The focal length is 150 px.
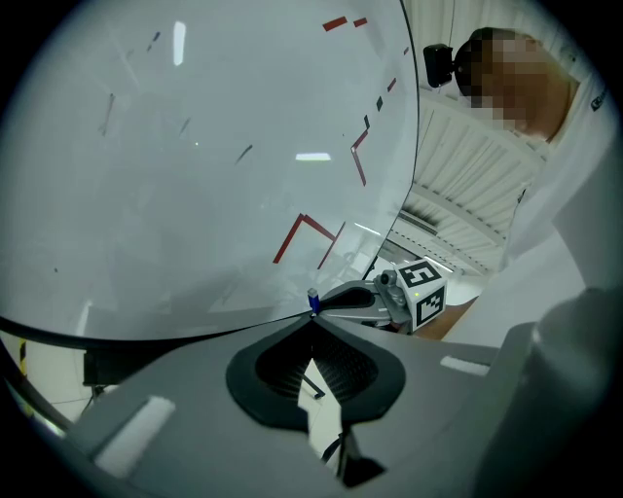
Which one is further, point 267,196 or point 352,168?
point 352,168

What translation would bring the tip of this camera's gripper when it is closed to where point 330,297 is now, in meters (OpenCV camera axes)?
(0.022, 0.026, 0.118)

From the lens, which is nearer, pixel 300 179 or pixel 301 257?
pixel 300 179

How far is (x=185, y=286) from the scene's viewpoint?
0.393 ft

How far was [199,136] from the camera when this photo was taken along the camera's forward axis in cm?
7.7

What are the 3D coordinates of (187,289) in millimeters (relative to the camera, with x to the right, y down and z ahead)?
(-129, 43, 123)

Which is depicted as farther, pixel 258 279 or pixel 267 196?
pixel 258 279

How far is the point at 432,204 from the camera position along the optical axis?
2428mm

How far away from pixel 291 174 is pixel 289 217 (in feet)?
0.180

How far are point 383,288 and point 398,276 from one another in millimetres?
32

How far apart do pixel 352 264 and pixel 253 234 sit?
1.486ft

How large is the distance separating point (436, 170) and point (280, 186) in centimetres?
285.5

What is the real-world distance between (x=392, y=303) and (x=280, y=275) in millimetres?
180

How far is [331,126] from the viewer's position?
0.162 meters

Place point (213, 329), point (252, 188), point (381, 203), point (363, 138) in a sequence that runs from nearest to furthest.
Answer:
point (252, 188), point (213, 329), point (363, 138), point (381, 203)

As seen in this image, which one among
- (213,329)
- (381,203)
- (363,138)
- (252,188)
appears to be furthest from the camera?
(381,203)

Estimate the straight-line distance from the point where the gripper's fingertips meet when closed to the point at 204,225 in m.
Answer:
0.127

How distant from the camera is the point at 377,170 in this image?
32.8cm

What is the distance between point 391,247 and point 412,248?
2.706ft

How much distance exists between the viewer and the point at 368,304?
206 millimetres

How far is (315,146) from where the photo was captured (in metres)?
0.163

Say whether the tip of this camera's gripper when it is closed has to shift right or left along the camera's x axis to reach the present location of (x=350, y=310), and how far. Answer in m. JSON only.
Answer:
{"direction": "right", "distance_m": 0.048}

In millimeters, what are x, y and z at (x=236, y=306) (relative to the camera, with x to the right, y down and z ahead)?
(-108, 85, 188)

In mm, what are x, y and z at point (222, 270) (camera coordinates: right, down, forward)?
(-100, 26, 148)

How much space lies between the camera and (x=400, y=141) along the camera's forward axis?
369mm

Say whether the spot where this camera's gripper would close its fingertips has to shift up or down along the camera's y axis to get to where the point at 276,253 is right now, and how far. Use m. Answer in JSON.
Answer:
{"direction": "up", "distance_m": 0.045}

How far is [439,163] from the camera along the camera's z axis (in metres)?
1.619
